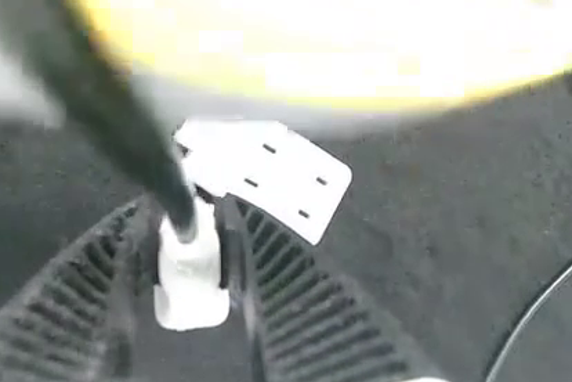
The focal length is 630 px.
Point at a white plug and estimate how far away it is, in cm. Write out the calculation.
Location: (189, 287)
Opposite edges: (158, 268), (219, 259)
Apparent span = √((219 - 158)² + (268 - 259)²) = 62 px
Real span ≈ 1.2 cm
Depth = focal length · real span / apparent span = 630 · 1.2 / 62 = 12.2 cm
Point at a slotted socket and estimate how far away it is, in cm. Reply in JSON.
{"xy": [264, 172], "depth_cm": 21.2}
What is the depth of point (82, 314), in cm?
9.6
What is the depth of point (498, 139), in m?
0.24
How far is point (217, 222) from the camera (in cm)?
12.5
